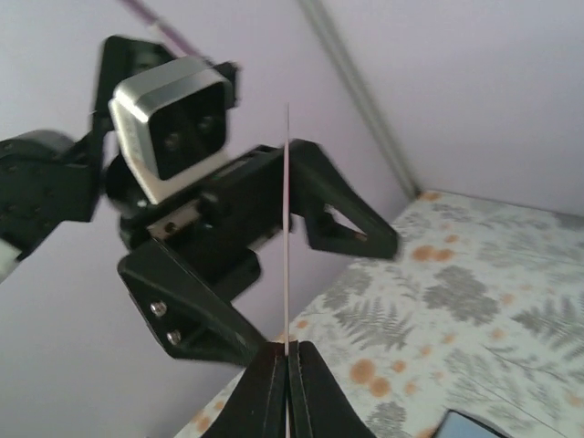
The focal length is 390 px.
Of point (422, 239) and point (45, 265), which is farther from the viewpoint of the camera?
point (422, 239)

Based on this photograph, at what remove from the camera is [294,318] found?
31.20 inches

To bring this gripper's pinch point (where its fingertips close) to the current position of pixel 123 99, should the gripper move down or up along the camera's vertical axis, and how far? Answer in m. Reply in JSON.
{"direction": "up", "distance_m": 0.083}

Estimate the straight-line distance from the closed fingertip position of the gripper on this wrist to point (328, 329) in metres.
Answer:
0.609

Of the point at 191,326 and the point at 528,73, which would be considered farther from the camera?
the point at 528,73

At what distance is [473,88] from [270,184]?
1.529 ft

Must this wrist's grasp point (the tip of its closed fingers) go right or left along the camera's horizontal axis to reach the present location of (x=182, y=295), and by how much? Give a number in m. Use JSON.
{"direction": "left", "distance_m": 0.044}

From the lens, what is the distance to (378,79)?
0.705 metres

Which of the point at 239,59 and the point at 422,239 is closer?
the point at 239,59

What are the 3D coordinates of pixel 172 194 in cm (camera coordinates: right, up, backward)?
(-6.2, 1.3, -20.3)

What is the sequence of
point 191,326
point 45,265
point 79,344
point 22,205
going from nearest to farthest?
1. point 191,326
2. point 22,205
3. point 45,265
4. point 79,344

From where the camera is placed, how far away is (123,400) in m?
0.683

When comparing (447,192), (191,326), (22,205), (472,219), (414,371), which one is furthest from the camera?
(447,192)

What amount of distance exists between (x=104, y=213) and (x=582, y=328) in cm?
66.1

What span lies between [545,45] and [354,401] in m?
0.500

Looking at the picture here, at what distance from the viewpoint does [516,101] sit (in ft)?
1.712

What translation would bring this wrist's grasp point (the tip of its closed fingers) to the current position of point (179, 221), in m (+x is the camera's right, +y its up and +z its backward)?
(-0.058, 0.034, -0.105)

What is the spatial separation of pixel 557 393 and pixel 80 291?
0.654 m

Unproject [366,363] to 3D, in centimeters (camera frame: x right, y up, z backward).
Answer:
(11.0, -21.5, -58.2)

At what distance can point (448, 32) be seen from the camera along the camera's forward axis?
525 mm

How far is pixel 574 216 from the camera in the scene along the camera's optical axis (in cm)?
57.7

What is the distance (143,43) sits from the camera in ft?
0.785

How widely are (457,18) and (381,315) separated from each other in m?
0.438

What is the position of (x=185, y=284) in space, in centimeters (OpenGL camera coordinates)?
(-4.3, -2.7, -15.9)

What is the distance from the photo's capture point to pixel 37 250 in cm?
57.5

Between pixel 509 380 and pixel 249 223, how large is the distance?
40.5 cm

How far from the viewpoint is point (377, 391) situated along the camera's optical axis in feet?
1.764
